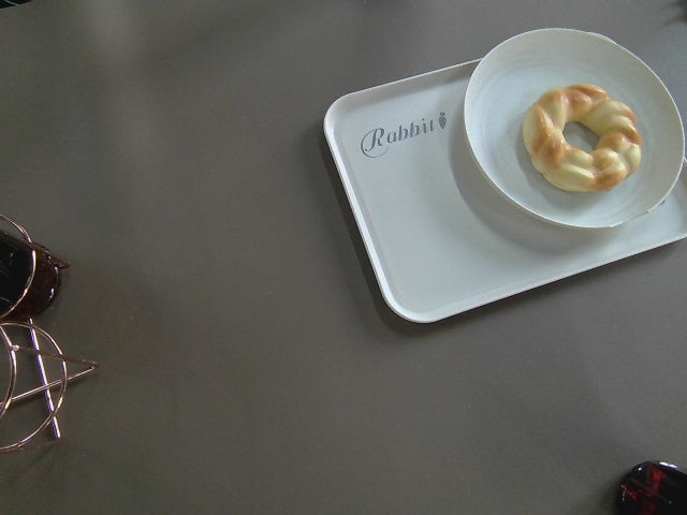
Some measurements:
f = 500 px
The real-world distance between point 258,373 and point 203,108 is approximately 24.8 centimeters.
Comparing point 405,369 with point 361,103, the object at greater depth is point 361,103.
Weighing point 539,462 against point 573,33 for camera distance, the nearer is point 539,462.
